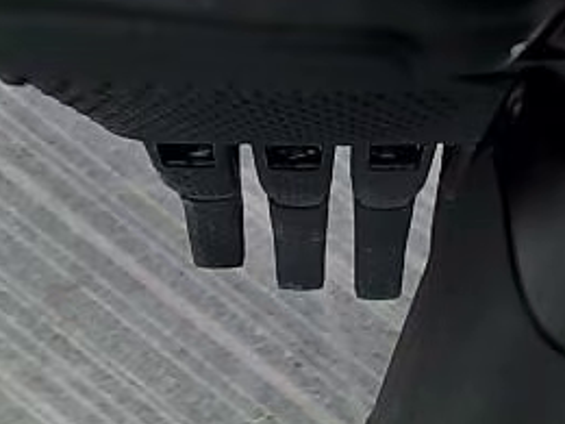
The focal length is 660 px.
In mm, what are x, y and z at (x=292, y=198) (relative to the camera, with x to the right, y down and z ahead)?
(3, -3, 146)

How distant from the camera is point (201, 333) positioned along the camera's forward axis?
59.4 centimetres

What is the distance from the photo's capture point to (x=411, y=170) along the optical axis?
4.66 inches

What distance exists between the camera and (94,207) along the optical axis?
63.1 centimetres

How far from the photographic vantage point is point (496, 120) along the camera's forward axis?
0.197 feet

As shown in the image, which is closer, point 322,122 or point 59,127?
point 322,122

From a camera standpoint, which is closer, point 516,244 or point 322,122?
point 516,244

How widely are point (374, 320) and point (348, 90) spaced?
534 mm

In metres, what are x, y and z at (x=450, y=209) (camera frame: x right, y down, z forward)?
(0.016, 0.000, 0.060)

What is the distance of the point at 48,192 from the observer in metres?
0.639

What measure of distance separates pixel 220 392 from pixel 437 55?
550 mm

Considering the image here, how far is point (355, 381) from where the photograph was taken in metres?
0.572

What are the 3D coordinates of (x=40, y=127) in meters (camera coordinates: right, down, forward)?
(-0.222, -0.077, 0.655)

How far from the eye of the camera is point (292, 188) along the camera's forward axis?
0.137 m

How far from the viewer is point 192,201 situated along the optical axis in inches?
5.79

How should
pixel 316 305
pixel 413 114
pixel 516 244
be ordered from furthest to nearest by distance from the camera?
pixel 316 305
pixel 413 114
pixel 516 244

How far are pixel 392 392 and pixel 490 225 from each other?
0.071 ft

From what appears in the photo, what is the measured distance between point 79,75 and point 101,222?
0.576 m

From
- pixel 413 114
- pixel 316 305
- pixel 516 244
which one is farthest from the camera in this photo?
pixel 316 305

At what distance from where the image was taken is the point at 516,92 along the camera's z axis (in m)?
0.061

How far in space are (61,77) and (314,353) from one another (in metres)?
0.531

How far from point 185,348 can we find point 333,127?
0.532 m

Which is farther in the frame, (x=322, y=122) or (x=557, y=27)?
(x=322, y=122)
